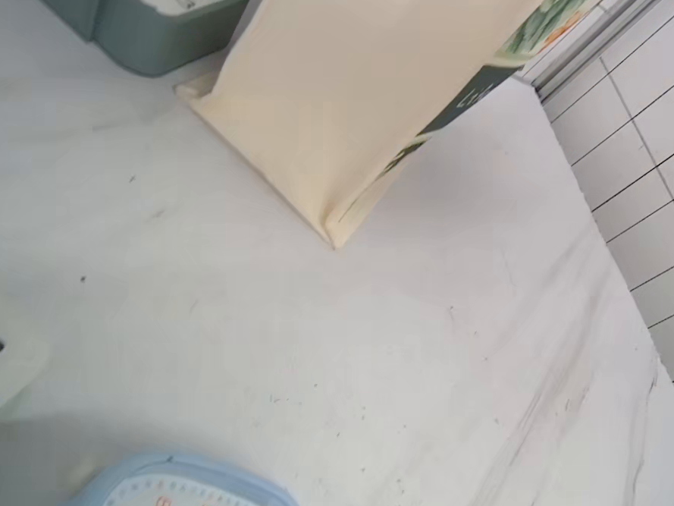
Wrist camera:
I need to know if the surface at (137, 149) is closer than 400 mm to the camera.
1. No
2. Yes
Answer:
2
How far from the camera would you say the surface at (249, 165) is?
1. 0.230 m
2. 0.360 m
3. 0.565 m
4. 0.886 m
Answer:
2
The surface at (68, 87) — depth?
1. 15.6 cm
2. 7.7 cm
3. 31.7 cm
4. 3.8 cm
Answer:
3
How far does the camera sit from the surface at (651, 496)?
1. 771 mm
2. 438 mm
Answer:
2
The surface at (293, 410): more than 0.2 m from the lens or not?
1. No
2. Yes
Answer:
2
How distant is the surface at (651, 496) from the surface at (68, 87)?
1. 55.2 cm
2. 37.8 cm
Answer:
1
